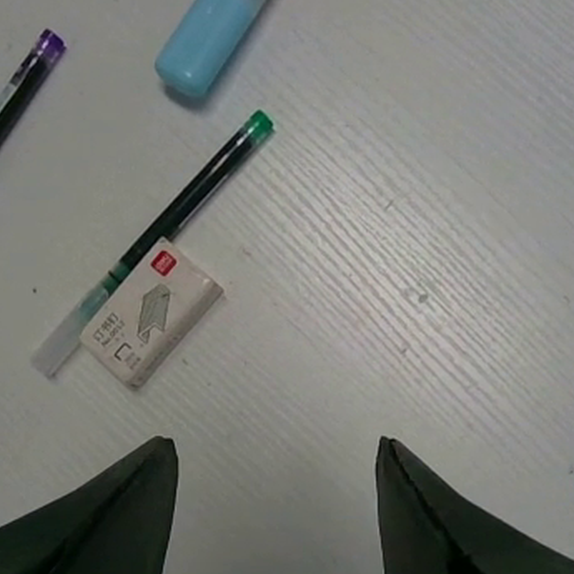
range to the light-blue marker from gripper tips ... 205 millimetres
